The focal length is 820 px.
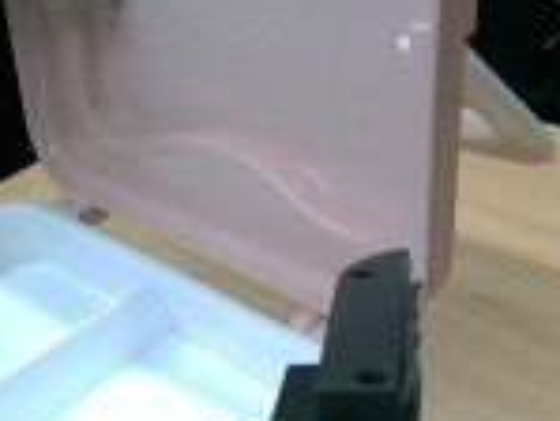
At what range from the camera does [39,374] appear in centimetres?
27.5

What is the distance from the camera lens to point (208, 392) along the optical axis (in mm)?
273

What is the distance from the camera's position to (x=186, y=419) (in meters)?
0.266

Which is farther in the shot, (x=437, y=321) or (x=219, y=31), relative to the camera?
(x=437, y=321)

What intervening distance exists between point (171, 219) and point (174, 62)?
6.2 cm

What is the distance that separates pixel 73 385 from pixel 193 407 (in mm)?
43

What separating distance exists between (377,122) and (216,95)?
0.077m

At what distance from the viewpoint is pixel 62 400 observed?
11.08 inches

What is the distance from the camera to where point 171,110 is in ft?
1.084

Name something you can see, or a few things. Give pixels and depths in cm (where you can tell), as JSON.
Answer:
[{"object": "lid", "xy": [249, 16], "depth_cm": 28.4}, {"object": "carry handle", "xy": [501, 114]}]

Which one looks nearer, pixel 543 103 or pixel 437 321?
pixel 437 321

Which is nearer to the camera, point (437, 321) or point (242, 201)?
point (242, 201)

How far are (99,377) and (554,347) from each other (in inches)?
8.60

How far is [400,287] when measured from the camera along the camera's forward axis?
0.092 meters

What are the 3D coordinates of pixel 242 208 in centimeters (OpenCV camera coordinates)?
(-1.2, 0.0, 30.8)

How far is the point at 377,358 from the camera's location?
0.251ft

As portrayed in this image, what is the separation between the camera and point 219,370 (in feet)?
0.914

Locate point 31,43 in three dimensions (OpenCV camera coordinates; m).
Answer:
(-0.099, -0.068, 0.363)
